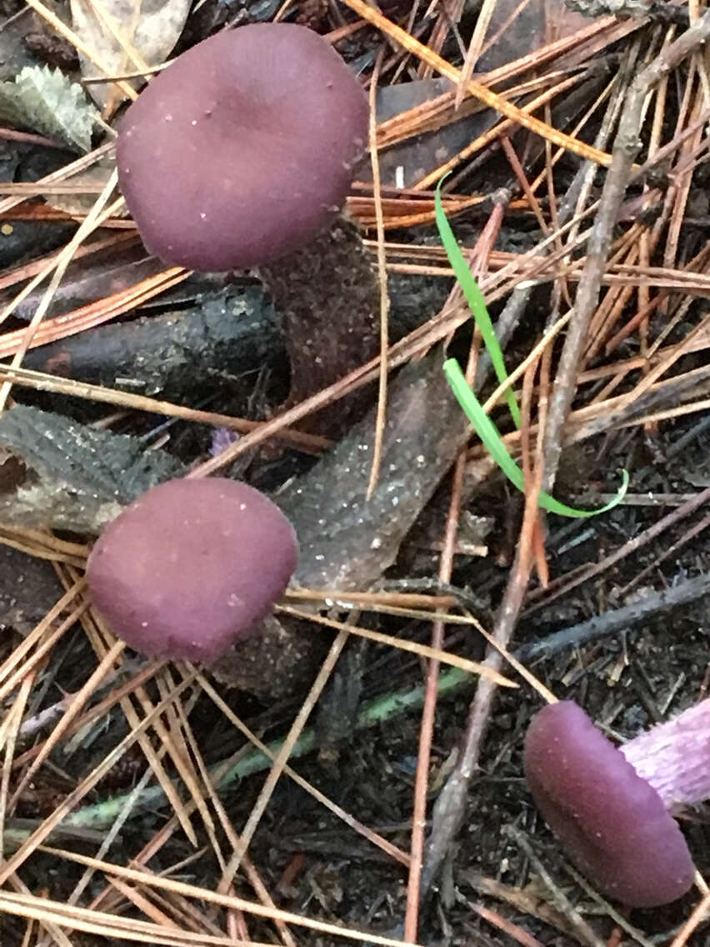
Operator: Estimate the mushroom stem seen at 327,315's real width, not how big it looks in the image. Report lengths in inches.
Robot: About 0.6 inches.
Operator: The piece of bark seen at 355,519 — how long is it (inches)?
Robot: Roughly 2.3 inches at its longest.
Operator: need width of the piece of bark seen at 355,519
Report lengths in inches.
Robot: About 0.7 inches, judging by the image.
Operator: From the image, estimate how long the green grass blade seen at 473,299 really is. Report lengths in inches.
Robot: Around 1.5 inches long.
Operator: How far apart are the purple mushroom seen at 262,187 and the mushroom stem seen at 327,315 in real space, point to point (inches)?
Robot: Estimated: 1.5 inches.
